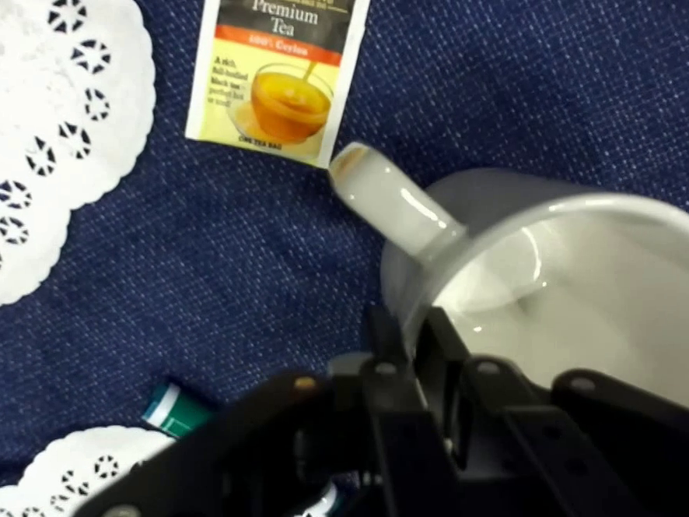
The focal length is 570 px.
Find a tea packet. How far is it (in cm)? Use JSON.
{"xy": [278, 45], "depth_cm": 21.0}
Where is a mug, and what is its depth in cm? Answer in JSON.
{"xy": [578, 277], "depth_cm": 20.1}
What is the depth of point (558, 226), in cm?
20.7
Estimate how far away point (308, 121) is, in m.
0.220
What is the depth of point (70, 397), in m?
0.264
